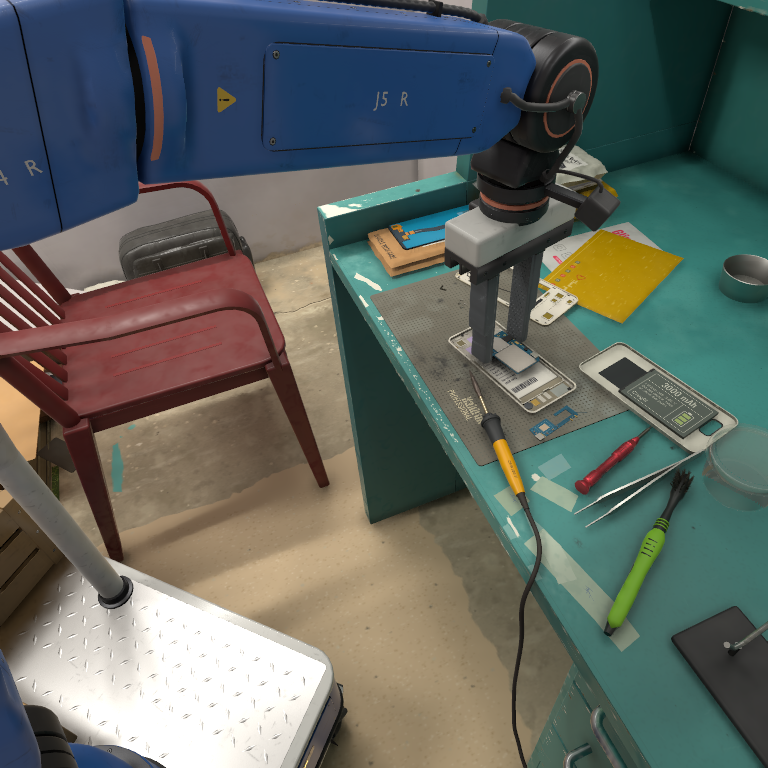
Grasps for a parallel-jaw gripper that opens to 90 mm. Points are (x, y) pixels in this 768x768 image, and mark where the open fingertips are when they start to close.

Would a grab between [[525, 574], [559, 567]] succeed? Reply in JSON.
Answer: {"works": false, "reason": "slips"}

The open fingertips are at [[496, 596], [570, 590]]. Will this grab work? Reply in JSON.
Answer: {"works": false, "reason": "misses"}

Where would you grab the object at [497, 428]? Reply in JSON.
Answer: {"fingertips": [[487, 466], [523, 460]]}

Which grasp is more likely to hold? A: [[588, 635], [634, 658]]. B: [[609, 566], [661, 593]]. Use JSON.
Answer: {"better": "B", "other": "slips"}

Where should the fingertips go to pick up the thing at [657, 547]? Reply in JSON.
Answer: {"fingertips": [[628, 538], [671, 560]]}

